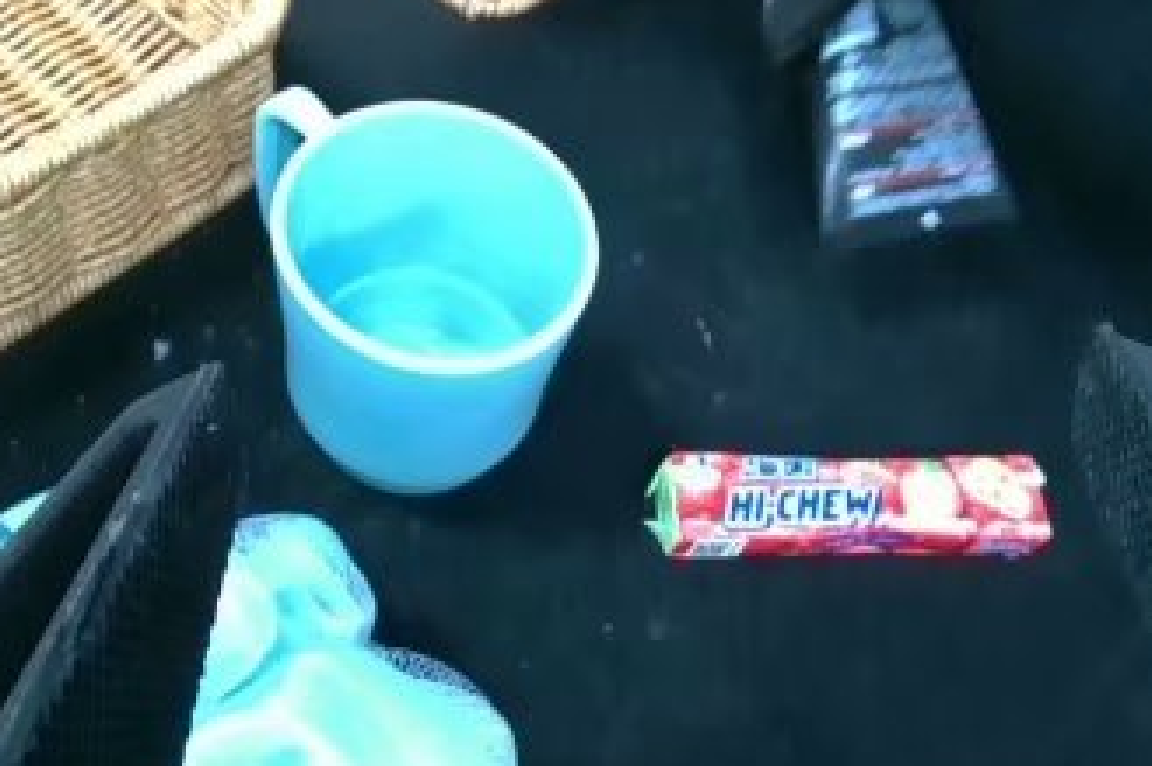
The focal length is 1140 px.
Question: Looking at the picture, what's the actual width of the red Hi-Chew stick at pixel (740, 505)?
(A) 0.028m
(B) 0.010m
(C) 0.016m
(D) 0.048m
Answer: A

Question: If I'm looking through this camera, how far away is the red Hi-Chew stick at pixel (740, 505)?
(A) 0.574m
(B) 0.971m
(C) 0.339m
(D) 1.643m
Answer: C

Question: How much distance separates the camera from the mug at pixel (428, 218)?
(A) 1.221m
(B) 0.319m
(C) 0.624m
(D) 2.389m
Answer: B

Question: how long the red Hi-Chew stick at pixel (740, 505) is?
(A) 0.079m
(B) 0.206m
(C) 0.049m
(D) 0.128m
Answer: D

